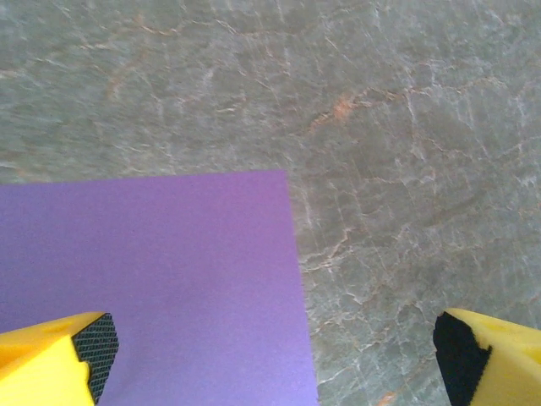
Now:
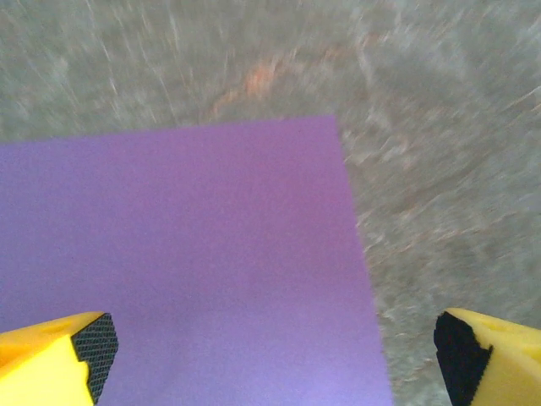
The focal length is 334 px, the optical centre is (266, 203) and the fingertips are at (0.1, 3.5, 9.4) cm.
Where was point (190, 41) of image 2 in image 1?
[298, 72]
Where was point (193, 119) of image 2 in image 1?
[297, 132]
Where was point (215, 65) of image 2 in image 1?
[314, 93]
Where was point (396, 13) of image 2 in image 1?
[432, 73]
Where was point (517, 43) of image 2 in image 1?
[508, 108]
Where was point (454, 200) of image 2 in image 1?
[464, 221]
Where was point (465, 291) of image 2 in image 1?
[468, 293]
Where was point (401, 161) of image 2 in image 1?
[432, 186]
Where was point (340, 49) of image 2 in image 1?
[395, 94]
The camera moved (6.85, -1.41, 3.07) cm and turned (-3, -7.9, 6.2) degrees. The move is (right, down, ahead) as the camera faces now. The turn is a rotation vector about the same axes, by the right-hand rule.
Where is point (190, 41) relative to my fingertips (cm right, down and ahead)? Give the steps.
Same point in image 1: (298, 72)
Lens distortion: small
Without the rotation = (298, 72) rotated by (3, 7.9, -6.2) degrees = (330, 43)
Shift in x = 330 - 190 = 140 px
Pixels from centre = 330 - 266 = 64 px
Depth = (focal length * move right - pixels from centre * move ahead) / shift = (334 * 6.85 - 64 * 3.07) / 140 = (2287.9 - 196.48) / 140 = 2091.42 / 140 = 14.9 cm
Right of the camera = (x - centre x) * depth / focal length = (190 - 266) * 14.9 / 334 = -3.4 cm
Down from the camera = (y - centre y) * depth / focal length = (41 - 203) * 14.9 / 334 = -7.2 cm
From the fingertips = (right, down, depth) - fingertips = (-3.4, -7.2, 14.9) - (0.1, 3.5, 9.4) = (-3.5, -10.7, 5.5) cm
If I closed now, would that point be between the fingertips? no
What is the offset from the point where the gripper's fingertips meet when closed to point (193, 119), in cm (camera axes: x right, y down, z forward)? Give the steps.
Same point in image 1: (297, 132)
Lens distortion: small
Without the rotation = (297, 132) rotated by (3, 7.9, -6.2) degrees = (336, 106)
Shift in x = 336 - 193 = 143 px
Pixels from centre = 336 - 266 = 70 px
Depth = (focal length * move right - pixels from centre * move ahead) / shift = (334 * 6.85 - 70 * 3.07) / 143 = (2287.9 - 214.9) / 143 = 2073 / 143 = 14.5 cm
Right of the camera = (x - centre x) * depth / focal length = (193 - 266) * 14.5 / 334 = -3.2 cm
Down from the camera = (y - centre y) * depth / focal length = (119 - 203) * 14.5 / 334 = -3.6 cm
From the fingertips = (right, down, depth) - fingertips = (-3.2, -3.6, 14.5) - (0.1, 3.5, 9.4) = (-3.3, -7.1, 5.1) cm
If I closed now, would that point be between the fingertips? no
